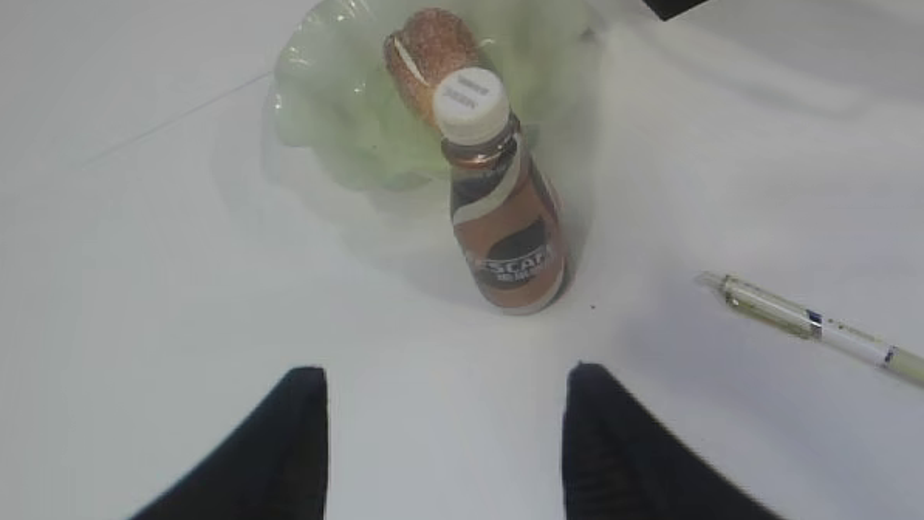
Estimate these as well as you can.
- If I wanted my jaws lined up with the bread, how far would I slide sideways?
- 0.3 cm to the left
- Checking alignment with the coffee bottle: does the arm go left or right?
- right
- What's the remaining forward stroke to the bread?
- 40.0 cm
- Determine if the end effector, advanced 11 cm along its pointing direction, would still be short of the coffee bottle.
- yes
